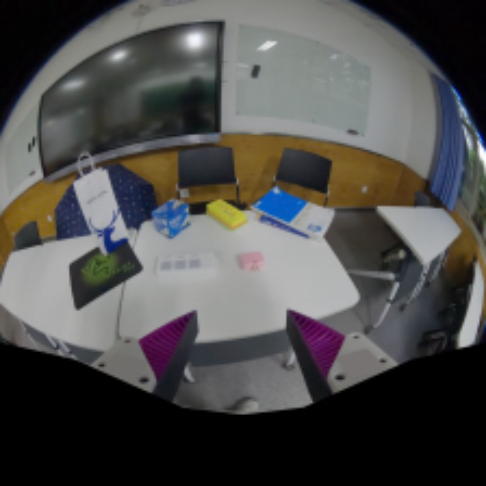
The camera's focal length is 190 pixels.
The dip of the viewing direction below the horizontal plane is 43 deg.
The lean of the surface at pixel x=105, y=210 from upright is 4 deg.
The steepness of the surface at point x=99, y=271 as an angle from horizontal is 1 deg.
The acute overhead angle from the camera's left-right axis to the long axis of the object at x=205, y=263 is 8 deg.
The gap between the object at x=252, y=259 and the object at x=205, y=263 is 2.7 inches.
